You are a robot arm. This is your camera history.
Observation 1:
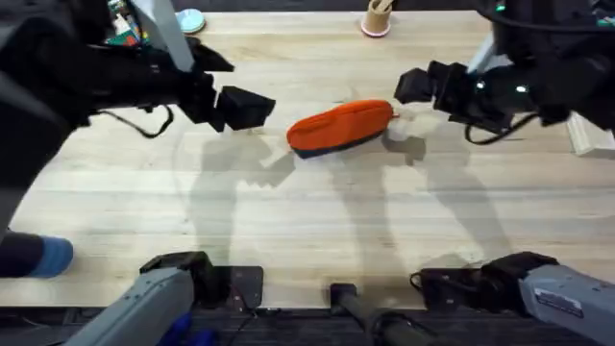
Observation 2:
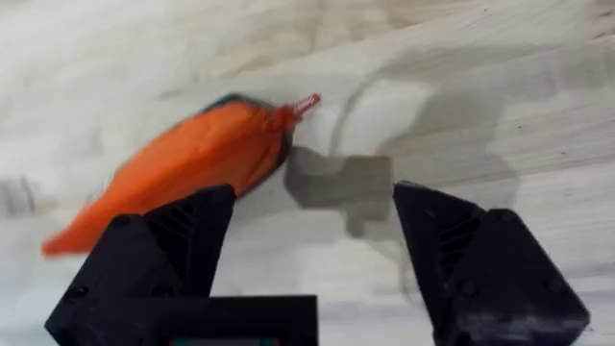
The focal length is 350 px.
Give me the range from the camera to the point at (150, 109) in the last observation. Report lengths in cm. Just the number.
34.9
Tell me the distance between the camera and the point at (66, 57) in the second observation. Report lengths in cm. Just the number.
36.5
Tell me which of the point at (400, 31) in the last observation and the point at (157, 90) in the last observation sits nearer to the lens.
point at (400, 31) in the last observation
